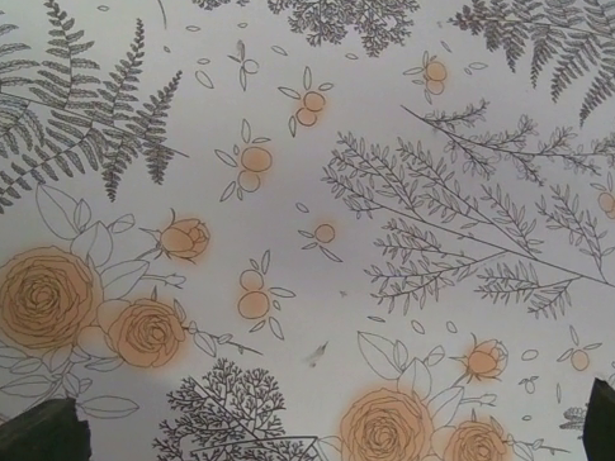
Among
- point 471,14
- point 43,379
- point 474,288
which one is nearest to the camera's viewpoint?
point 43,379

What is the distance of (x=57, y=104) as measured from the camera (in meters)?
0.23

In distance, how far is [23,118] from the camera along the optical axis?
0.22 m

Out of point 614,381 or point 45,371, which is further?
point 614,381

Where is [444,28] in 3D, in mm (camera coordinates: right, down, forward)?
(66, -97, 258)

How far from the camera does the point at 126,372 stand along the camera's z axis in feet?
0.70

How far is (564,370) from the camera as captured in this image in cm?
24.1

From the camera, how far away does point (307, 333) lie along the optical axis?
226 mm

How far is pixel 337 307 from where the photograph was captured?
22.9 centimetres

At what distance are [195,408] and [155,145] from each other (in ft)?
0.35

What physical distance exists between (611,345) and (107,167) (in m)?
0.24

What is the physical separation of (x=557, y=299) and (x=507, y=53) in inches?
4.76

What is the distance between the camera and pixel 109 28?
9.16 inches

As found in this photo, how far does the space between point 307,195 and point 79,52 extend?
111 mm

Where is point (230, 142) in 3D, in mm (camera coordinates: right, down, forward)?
(-32, -37, 233)

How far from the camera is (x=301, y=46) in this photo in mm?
245

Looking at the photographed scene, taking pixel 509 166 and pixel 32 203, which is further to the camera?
pixel 509 166

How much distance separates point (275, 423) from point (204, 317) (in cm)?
5.1

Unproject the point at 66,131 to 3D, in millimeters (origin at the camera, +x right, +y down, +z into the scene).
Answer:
(-96, -40, 224)

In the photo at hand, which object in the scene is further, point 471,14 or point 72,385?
point 471,14

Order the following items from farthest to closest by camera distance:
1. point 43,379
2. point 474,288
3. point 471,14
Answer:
point 471,14
point 474,288
point 43,379

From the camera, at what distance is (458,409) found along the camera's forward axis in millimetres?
231

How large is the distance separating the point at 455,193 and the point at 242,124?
100 mm
